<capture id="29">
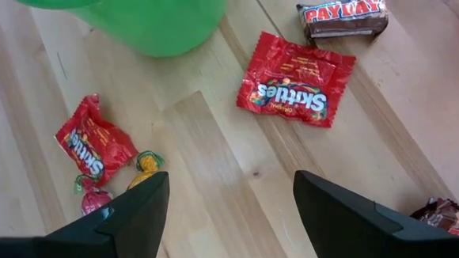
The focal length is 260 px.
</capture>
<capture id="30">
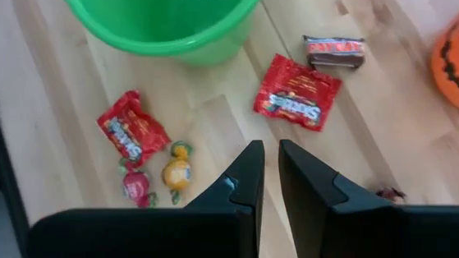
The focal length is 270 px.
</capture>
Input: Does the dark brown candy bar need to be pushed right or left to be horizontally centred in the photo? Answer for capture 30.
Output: left
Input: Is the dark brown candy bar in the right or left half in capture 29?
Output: right
